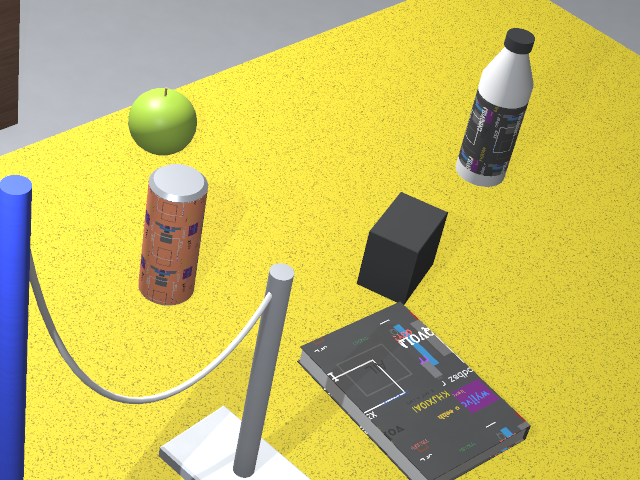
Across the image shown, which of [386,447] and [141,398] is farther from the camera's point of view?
[386,447]

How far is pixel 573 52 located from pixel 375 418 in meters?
0.745

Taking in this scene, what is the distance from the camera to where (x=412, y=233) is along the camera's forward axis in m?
1.291

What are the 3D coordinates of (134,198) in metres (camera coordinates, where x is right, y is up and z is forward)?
(-0.190, 0.042, 1.374)

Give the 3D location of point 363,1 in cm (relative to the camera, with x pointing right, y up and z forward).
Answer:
(11.7, 64.3, 362.2)

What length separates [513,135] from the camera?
1.448m

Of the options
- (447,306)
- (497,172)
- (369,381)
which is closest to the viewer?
(369,381)

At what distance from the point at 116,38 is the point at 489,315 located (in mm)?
2154

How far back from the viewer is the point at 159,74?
10.524 feet

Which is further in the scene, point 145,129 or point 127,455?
point 145,129

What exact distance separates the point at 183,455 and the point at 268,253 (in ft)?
0.953

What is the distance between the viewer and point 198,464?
3.633 ft

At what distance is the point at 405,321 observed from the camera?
1.270 metres

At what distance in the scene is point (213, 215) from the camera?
1.373 m

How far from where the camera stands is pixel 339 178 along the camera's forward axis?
1454mm

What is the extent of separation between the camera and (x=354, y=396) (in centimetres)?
118.6

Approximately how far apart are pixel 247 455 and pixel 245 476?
0.027 metres
